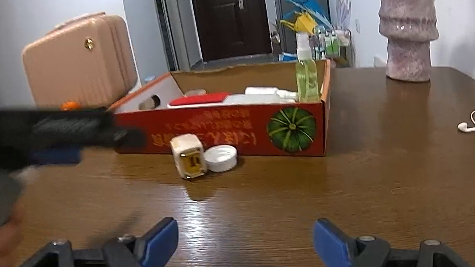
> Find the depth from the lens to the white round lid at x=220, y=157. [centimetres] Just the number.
35.8
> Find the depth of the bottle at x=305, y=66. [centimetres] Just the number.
43.6
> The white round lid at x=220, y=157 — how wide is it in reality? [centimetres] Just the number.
3.8
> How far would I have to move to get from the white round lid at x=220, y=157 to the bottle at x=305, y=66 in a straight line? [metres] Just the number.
0.198
